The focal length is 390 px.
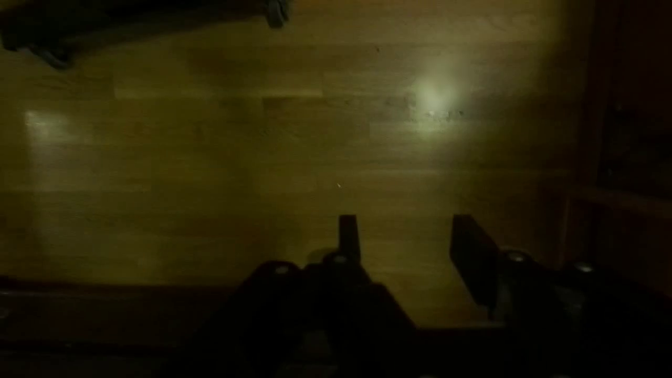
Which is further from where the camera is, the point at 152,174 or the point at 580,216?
the point at 152,174

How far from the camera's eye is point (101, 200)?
1002 millimetres

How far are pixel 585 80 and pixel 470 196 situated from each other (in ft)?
1.196

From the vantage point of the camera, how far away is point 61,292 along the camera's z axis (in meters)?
0.904

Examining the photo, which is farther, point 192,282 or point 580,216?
point 192,282

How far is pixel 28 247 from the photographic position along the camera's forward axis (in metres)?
1.032

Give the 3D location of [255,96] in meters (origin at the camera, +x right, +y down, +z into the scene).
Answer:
(-0.202, -0.230, 0.939)

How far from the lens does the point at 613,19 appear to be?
791 mm

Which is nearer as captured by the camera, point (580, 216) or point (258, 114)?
point (580, 216)

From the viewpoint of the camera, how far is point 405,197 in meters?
0.947

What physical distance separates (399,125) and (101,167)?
763mm

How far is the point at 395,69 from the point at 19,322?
0.939 m

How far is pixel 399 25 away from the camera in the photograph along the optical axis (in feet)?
2.929

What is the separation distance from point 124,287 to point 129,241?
0.422ft

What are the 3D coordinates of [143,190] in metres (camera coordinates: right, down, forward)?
(-0.501, -0.002, 0.990)

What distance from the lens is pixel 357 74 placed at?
0.916 m

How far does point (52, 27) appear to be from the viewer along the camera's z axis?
0.844 m

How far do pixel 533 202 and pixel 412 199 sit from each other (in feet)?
0.937

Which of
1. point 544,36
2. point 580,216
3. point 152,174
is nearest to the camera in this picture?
point 580,216

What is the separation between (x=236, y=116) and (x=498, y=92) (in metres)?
0.628

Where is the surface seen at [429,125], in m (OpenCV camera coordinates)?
(0.219, -0.157, 0.922)

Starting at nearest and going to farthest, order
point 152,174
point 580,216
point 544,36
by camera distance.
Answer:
point 580,216, point 544,36, point 152,174

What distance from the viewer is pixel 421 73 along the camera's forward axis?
35.69 inches
